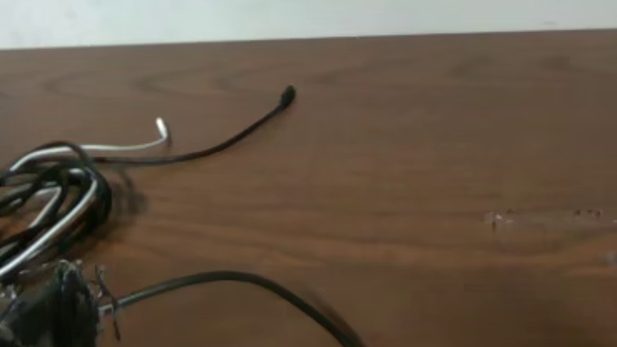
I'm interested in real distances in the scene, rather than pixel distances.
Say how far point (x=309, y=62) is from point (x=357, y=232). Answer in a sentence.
The actual distance between point (x=309, y=62) and point (x=357, y=232) is close to 26.1 centimetres.
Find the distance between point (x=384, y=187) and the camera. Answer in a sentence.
From the lens, point (x=384, y=187) is about 38.4 centimetres away.
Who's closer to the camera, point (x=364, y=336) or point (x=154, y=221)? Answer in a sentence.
Measured from the camera, the closer of point (x=364, y=336) and point (x=154, y=221) is point (x=364, y=336).
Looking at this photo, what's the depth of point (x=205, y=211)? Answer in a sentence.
The distance from the camera to point (x=205, y=211) is 39.2 centimetres.
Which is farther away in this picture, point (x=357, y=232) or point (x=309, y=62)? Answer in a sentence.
Seen from the camera, of point (x=357, y=232) and point (x=309, y=62) the further one is point (x=309, y=62).
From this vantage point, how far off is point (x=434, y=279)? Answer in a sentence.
From the viewpoint of this photo, point (x=434, y=279) is 31.3 centimetres away.
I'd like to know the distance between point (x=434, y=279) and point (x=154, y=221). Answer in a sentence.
The estimated distance from point (x=154, y=221) to point (x=434, y=279) is 19.8 centimetres.
